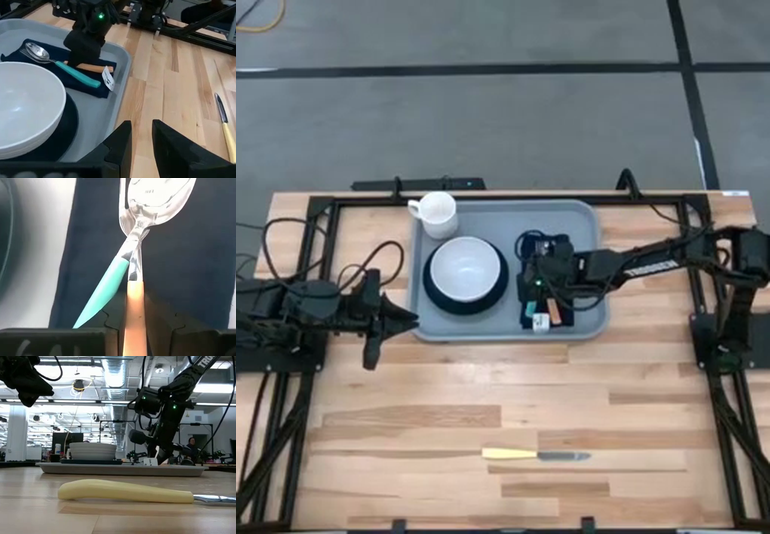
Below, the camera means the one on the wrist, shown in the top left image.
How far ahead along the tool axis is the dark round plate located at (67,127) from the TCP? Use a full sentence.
The fingertips would draw level with the dark round plate located at (67,127) after a forward move of 0.156 m.
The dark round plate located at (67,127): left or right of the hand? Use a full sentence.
The side of the gripper that the dark round plate located at (67,127) is on is the left.
